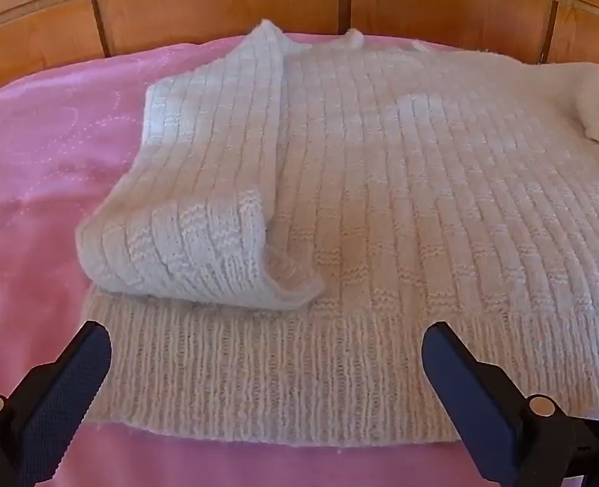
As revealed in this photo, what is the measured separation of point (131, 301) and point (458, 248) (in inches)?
8.36

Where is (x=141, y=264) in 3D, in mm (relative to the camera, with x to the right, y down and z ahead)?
(-82, 12, 186)

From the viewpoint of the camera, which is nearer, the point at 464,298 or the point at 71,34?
the point at 464,298

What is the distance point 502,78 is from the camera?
0.43m

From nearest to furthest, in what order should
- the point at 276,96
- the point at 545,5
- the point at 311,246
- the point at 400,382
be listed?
the point at 400,382, the point at 311,246, the point at 276,96, the point at 545,5

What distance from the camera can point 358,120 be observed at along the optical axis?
0.34 metres

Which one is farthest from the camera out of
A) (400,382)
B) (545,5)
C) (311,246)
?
(545,5)

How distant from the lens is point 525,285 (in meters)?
0.22

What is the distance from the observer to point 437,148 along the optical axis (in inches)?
12.28

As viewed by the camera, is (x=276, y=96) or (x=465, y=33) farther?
(x=465, y=33)

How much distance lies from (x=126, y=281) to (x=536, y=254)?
0.883 feet

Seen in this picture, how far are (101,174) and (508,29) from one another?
687 mm

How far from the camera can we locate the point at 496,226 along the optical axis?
25.7 centimetres

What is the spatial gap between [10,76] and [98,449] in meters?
0.73

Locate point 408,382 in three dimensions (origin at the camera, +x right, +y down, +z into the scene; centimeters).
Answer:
(5.8, 7.3, 18.2)

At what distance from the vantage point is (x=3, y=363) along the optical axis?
0.17 metres

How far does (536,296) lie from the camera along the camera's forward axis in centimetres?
21.2

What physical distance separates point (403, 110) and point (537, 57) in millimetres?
476

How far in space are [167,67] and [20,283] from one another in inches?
14.48

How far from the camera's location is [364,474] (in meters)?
0.15

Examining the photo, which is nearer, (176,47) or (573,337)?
(573,337)

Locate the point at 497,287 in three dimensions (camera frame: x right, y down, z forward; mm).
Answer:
(127, 29, 218)

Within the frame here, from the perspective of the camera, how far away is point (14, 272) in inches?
8.59
